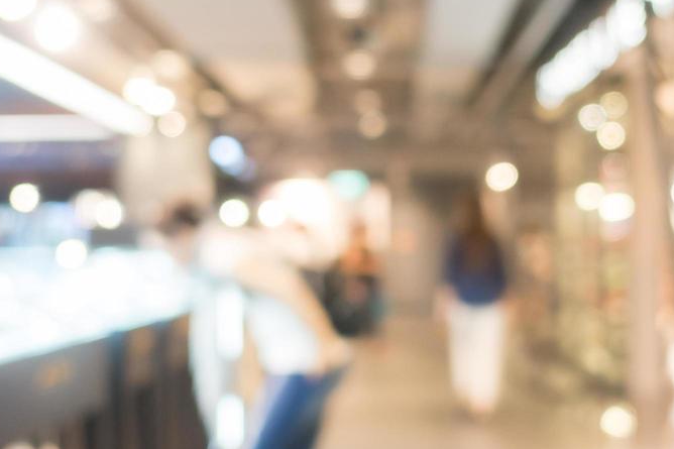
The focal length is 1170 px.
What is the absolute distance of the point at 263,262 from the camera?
4261mm

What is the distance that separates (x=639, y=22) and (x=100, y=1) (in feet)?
11.0

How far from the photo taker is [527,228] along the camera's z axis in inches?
658

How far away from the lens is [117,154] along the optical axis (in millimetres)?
7549

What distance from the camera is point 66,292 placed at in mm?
4950

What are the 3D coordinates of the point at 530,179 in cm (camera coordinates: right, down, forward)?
(276, -65, 1663)

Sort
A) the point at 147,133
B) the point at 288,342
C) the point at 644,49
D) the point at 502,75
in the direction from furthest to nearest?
the point at 502,75, the point at 147,133, the point at 644,49, the point at 288,342

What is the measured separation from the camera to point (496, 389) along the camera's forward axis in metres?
9.98

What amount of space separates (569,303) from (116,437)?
8098 millimetres

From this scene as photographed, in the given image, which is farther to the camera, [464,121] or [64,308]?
[464,121]

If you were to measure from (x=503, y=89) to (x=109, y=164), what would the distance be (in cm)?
650

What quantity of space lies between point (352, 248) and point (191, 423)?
8558mm

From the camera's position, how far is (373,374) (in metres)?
12.6

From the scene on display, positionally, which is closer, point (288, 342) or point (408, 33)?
point (288, 342)

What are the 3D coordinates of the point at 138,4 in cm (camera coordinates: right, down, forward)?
(-135, -150, 809)

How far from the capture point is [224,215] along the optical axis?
9.43m

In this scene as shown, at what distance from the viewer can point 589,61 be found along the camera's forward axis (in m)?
8.90

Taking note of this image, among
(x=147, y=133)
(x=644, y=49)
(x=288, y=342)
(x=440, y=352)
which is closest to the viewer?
(x=288, y=342)

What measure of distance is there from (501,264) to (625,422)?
1.51m

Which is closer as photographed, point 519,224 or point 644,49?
point 644,49

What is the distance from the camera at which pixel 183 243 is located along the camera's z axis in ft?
14.6

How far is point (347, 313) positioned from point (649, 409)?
11.2ft

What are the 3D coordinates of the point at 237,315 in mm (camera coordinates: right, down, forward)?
(-647, 594, 7640)
